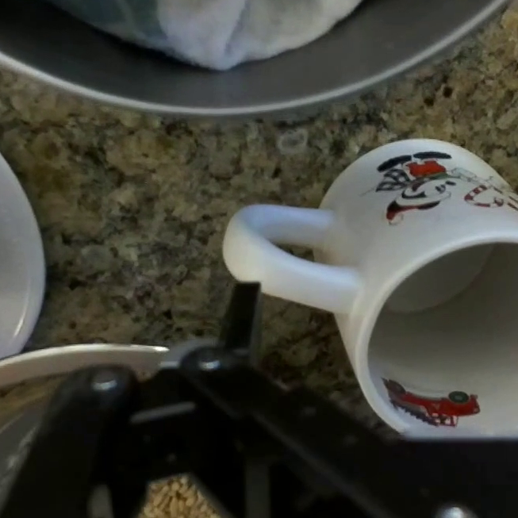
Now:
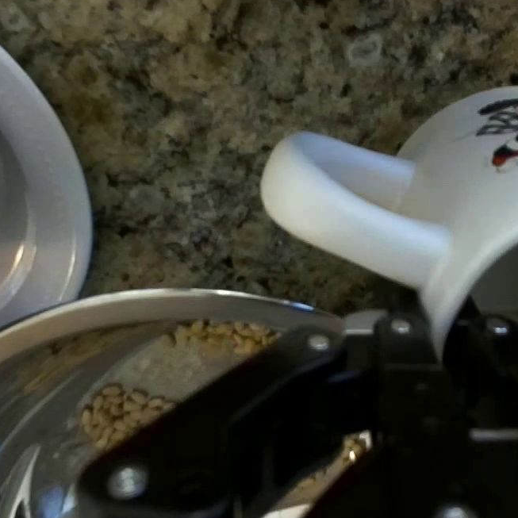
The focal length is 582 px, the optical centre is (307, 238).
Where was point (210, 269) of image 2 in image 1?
[151, 320]
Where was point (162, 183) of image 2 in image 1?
[111, 243]
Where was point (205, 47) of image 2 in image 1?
[156, 131]
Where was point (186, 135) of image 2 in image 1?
[136, 203]
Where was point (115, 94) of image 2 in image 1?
[74, 166]
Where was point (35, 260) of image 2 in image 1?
out of view
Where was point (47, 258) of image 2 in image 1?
[2, 307]
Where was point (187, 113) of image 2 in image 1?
[137, 185]
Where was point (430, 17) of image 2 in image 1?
[348, 117]
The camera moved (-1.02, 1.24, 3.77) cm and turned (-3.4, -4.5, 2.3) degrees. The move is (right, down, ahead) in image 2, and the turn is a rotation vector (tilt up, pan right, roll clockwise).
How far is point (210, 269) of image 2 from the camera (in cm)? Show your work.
Same point in image 1: (151, 320)
Lens distortion: small
With the camera's turn undone = (151, 320) rotated by (3.4, 4.5, -2.3) degrees = (203, 289)
Disparity in y = 289 − 269 = 20 px
Pixels from centre = 289 − 238 = 51 px
Depth = (focal length × move down − pixels from centre × move ahead) / disparity = (582 × 1.24 − 51 × 3.77) / 20 = (721.68 − 192.27) / 20 = 529.41 / 20 = 26.5 cm
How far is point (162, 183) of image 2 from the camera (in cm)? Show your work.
Same point in image 1: (111, 243)
Lens distortion: small
With the camera's turn undone = (111, 243) rotated by (3.4, 4.5, -2.3) degrees = (160, 216)
Disparity in y = 216 − 183 = 33 px
Pixels from centre = 216 − 238 = -22 px
Depth = (focal length × move down − pixels from centre × move ahead) / disparity = (582 × 1.24 − (-22) × 3.77) / 33 = (721.68 − (-82.94)) / 33 = 804.62 / 33 = 24.4 cm
